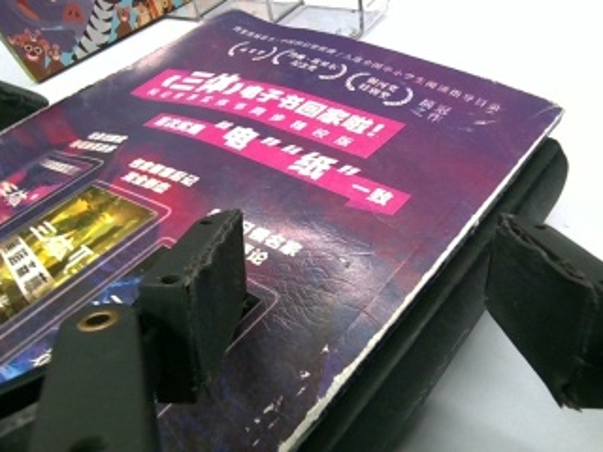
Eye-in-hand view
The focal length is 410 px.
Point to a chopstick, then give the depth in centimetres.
I can't find the chopstick in this picture.
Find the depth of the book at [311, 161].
13.5 centimeters
